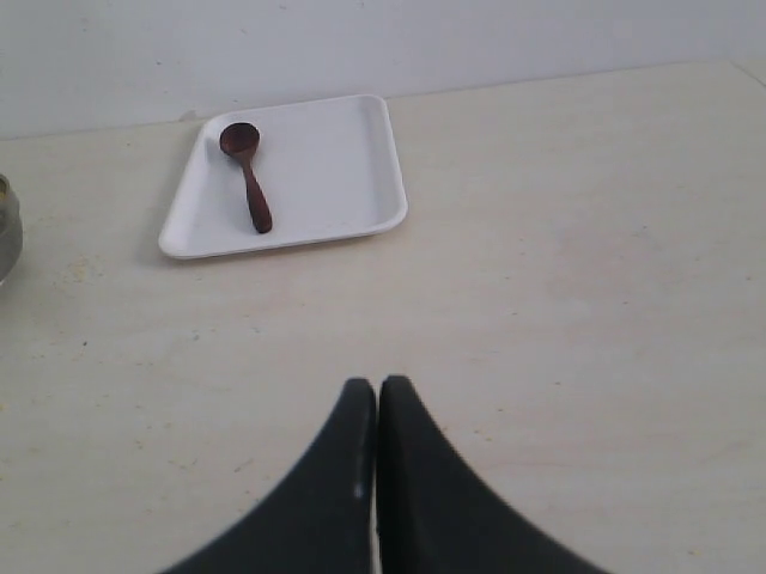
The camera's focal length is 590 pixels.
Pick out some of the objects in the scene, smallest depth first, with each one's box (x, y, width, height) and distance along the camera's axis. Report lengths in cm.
- white plastic tray: [159, 96, 248, 162]; 54.0 cm
- dark brown spoon: [219, 123, 54, 110]; 57.7 cm

